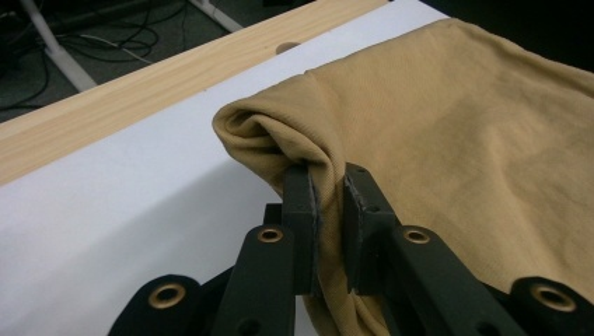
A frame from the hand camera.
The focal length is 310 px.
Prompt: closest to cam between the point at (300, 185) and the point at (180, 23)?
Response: the point at (300, 185)

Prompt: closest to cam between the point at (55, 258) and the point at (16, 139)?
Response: the point at (55, 258)

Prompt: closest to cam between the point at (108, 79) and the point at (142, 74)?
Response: the point at (142, 74)

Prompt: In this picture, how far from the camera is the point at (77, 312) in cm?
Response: 19.4 cm

